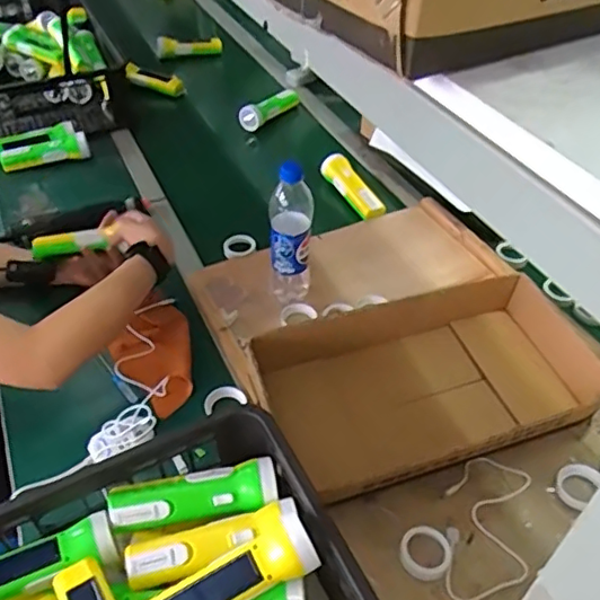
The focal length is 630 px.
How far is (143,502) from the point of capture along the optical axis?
2.061 feet

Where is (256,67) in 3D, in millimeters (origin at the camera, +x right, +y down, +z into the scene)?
(-141, -756, 2039)

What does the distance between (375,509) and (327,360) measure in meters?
0.203

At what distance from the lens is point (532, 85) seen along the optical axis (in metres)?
0.325

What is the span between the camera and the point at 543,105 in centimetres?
30.8

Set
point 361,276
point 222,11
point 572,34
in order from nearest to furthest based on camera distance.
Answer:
point 572,34
point 361,276
point 222,11

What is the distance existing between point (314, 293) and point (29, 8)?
1193 millimetres

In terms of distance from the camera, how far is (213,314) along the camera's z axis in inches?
37.06

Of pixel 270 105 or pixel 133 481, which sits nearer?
pixel 133 481

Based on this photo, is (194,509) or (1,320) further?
(1,320)

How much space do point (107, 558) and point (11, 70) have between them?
128.9cm

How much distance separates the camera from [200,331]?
3.156ft

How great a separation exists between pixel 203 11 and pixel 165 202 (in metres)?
0.996

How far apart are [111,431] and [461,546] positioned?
432mm

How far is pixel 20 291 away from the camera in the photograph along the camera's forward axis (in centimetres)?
97.9

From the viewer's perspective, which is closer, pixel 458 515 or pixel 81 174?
pixel 458 515

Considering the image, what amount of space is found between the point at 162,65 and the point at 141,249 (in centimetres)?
94.5

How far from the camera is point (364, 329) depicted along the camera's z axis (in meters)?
0.829

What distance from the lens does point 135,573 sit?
58.9 cm

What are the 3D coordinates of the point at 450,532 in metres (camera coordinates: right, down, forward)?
(0.167, 0.258, 0.697)

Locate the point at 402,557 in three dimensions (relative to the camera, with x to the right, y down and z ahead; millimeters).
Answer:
(109, 275, 670)

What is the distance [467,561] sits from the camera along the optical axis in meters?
0.681

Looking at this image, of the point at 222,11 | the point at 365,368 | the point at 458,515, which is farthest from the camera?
the point at 222,11
